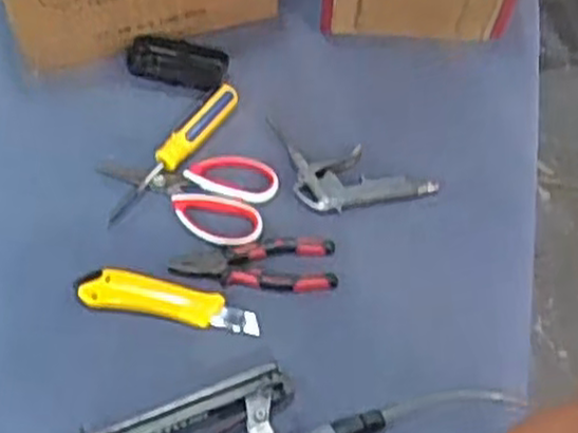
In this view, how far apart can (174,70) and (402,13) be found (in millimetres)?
253

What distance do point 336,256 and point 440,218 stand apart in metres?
0.114

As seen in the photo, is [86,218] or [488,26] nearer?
[86,218]

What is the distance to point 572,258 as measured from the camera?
63.73 inches

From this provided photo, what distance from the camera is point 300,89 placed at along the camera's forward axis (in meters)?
0.869

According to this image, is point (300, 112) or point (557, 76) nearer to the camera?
point (300, 112)

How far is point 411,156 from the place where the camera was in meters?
0.814

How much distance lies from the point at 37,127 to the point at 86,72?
0.091 meters

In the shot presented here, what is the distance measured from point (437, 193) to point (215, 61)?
28.1 centimetres

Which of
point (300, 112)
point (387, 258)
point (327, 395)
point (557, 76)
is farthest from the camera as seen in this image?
point (557, 76)

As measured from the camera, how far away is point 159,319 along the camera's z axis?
73.3 cm

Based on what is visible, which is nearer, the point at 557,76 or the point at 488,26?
the point at 488,26

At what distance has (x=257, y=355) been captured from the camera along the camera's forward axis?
2.320 feet

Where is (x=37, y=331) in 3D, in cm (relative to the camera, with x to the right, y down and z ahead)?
(-23.1, 10.6, 72.3)

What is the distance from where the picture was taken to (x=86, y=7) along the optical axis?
83.3cm

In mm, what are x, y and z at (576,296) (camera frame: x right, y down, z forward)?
(554, 154, 1590)

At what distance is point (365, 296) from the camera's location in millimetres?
749

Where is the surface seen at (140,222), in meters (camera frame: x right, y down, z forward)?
(-0.148, 0.006, 0.788)

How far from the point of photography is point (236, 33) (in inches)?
35.38

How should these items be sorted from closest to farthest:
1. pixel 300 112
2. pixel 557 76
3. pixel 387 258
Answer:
pixel 387 258 < pixel 300 112 < pixel 557 76

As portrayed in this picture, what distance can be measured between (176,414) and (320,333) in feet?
0.485

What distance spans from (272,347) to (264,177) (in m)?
0.182

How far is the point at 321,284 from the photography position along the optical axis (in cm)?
75.1
